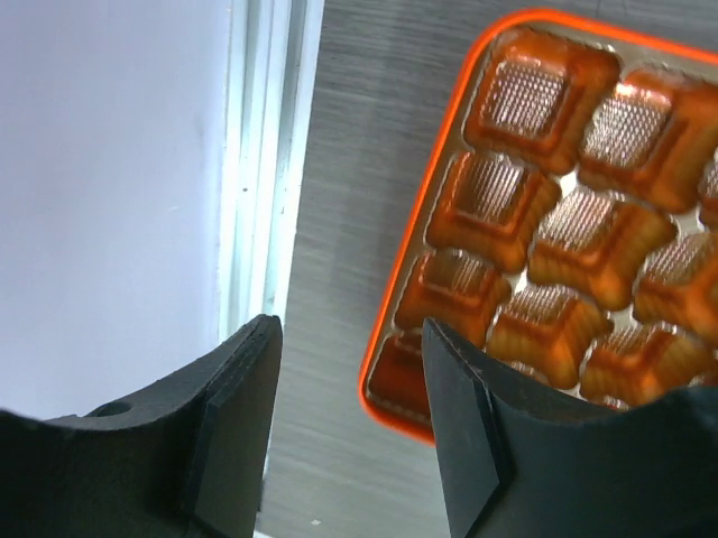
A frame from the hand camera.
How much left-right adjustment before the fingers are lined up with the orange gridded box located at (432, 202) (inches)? 1.3in right
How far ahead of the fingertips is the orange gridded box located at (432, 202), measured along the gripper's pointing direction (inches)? about 2.0in
